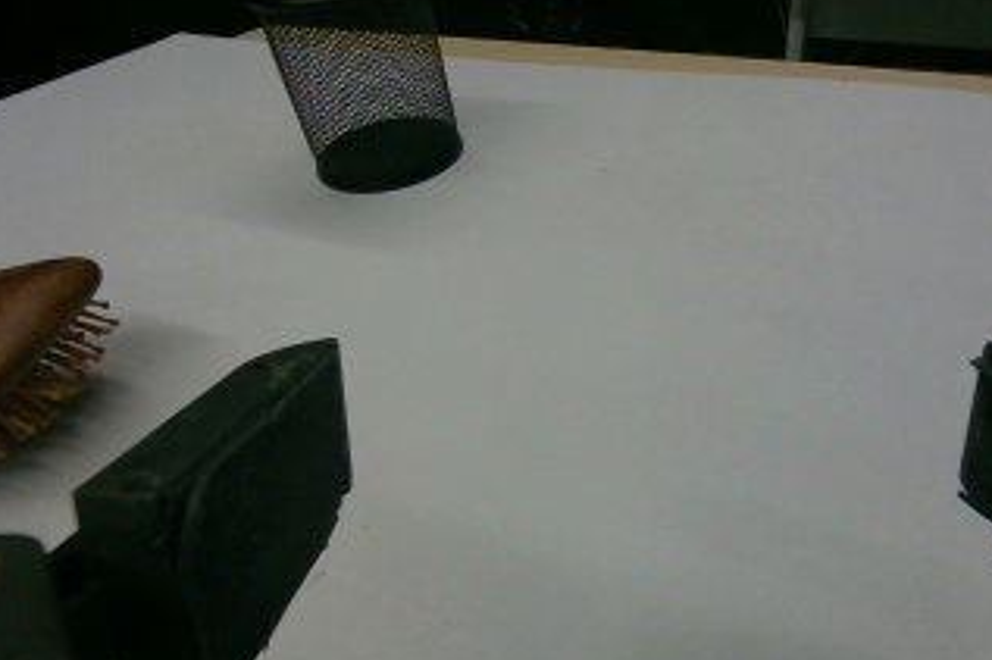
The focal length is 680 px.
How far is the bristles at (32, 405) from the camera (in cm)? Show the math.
Actual size: about 1.6 cm
Endpoints: (16, 386), (48, 424)
Size in the image = sqrt((48 - 16)^2 + (424 - 386)^2) = 50 px
Depth = focal length * actual size / size in the image = 680 * 1.6 / 50 = 21.8 cm
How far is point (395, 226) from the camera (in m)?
0.332
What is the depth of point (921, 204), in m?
0.307
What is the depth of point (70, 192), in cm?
39.2
